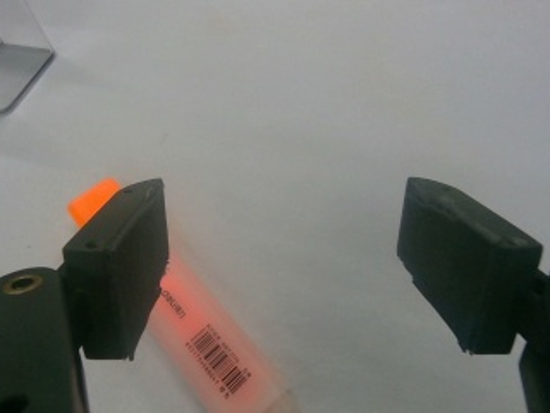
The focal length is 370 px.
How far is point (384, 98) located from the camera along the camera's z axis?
203 millimetres

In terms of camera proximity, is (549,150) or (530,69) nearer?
(549,150)

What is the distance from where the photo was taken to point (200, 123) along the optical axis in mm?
197

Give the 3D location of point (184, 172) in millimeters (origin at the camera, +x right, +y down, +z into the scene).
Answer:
(-44, -16, 180)

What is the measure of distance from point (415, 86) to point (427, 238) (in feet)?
0.476

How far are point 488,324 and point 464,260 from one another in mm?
12

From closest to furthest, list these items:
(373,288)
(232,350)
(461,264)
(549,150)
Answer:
1. (461,264)
2. (232,350)
3. (373,288)
4. (549,150)

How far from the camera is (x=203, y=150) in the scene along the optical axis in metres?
0.187

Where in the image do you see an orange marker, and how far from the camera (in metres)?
[195,331], 0.127 metres

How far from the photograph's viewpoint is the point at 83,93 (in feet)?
0.695

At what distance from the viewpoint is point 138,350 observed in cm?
13.8

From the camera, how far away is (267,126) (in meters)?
0.194

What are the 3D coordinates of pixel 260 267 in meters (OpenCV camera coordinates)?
(-0.006, 0.025, 0.154)

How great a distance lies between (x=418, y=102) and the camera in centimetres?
20.0

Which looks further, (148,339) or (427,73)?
(427,73)

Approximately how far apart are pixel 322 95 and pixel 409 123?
4.8cm

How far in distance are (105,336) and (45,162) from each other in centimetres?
15.1

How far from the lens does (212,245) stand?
160 millimetres
